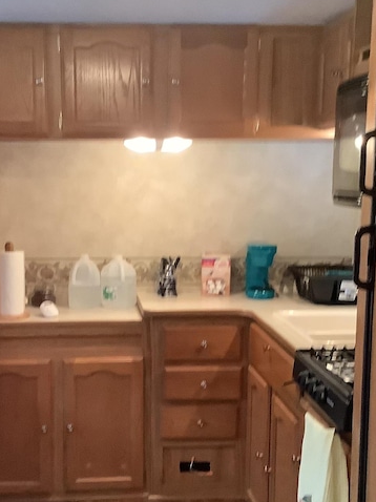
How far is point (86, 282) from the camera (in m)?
3.689
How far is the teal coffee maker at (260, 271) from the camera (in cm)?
369.1
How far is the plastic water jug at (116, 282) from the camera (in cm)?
368.4
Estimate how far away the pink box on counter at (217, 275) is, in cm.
372.1
